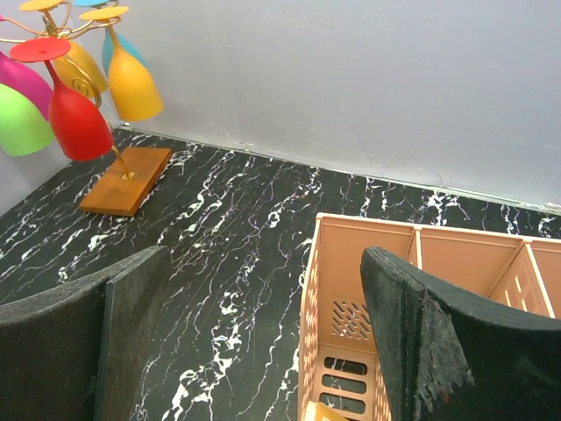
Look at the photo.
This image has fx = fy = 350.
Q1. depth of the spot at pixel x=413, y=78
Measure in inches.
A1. The depth is 23.8 inches.

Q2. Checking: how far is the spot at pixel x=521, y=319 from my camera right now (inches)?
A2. It's about 2.6 inches away.

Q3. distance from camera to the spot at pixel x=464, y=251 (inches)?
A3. Its depth is about 11.0 inches.

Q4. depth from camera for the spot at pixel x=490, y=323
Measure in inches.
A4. I'd say 2.5 inches.

